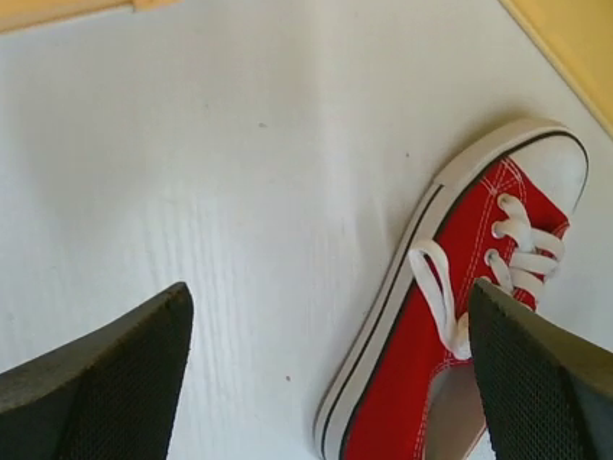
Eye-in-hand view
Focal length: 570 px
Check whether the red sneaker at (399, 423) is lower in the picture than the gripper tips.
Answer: Yes.
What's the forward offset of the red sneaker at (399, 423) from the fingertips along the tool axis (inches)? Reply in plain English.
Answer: Ignoring sideways offset, the red sneaker is ahead of the fingertips along the gripper's pointing direction by 1.1 in.
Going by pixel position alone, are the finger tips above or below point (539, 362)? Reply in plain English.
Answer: In the photo, the finger tips are above point (539, 362).
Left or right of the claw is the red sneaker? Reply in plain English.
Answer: To line up with the red sneaker, the gripper must shift right.
